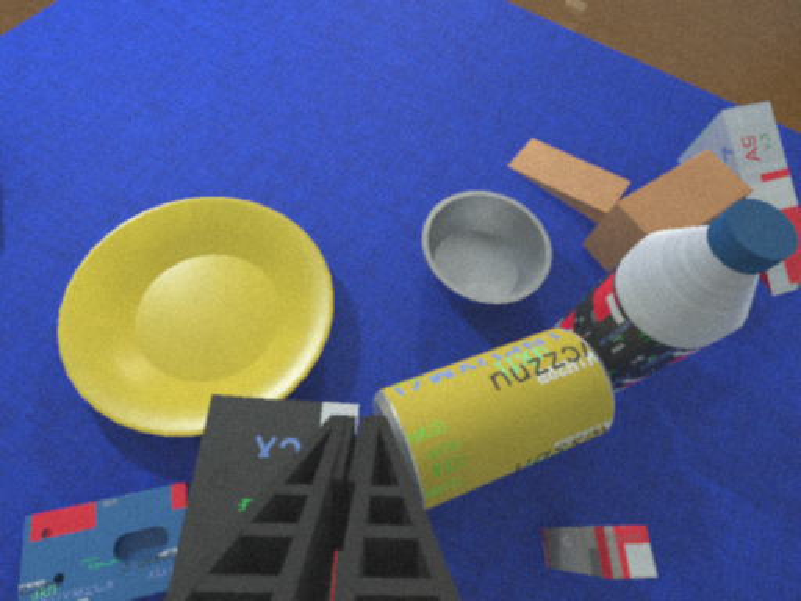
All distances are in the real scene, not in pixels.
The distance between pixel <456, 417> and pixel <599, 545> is 8.4 cm.
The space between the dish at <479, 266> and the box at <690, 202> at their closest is 4.6 cm.
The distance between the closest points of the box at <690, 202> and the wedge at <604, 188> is 0.6 cm.
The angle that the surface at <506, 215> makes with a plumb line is 15°.
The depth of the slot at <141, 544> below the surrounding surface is 0.8 cm.
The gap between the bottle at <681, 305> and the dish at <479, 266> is 2.5 cm.
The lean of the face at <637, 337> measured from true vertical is 0°.
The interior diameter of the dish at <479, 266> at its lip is 8.1 cm.
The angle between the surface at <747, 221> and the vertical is 90°.
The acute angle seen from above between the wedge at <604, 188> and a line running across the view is 37°.
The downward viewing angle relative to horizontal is 64°.
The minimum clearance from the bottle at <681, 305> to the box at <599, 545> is 8.4 cm.
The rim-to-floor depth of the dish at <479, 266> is 3.1 cm.
